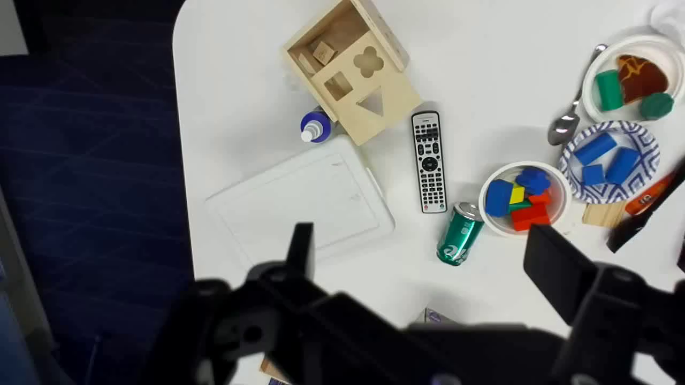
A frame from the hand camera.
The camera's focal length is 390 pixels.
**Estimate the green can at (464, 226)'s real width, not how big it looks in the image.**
57 millimetres

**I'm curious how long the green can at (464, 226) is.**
128 millimetres

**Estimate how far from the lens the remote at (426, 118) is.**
733 millimetres

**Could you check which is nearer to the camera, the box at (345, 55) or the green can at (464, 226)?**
the box

